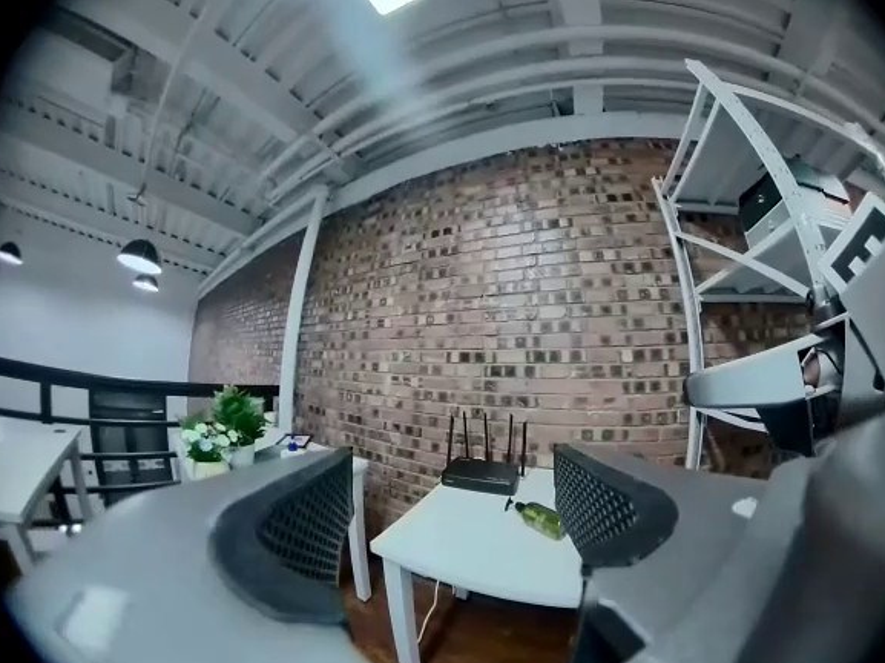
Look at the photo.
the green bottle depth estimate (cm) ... 45.7
